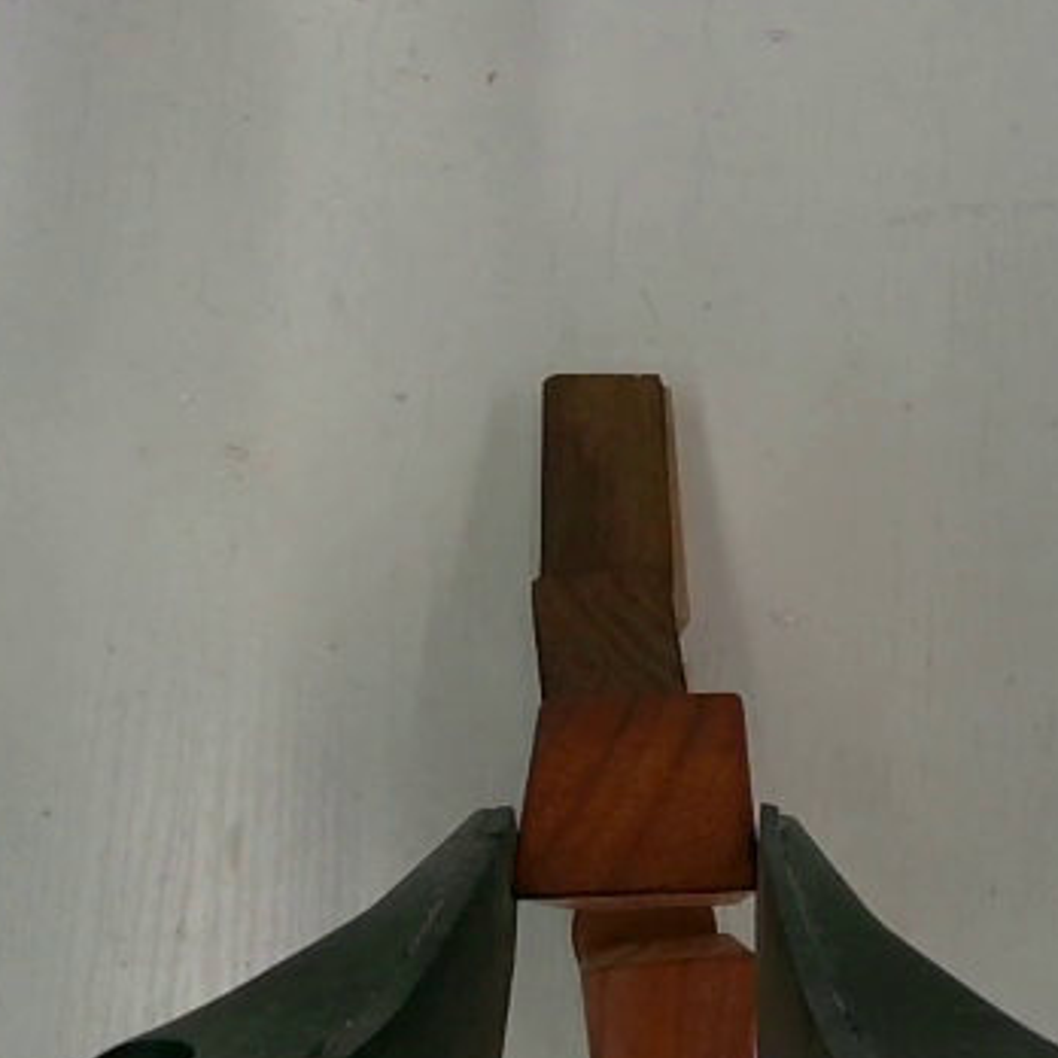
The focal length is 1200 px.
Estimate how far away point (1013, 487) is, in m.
0.331
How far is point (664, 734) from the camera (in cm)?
16.4
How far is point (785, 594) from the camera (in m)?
0.323
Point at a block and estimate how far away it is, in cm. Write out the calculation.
Pixel: (636, 819)
Edges: (524, 801), (752, 801)
Span in the image = 752 − 524 = 228 px
Physical span ≈ 2.9 cm
Distance = focal length × physical span / span in the image = 1200 × 2.9 / 228 = 15.3 cm
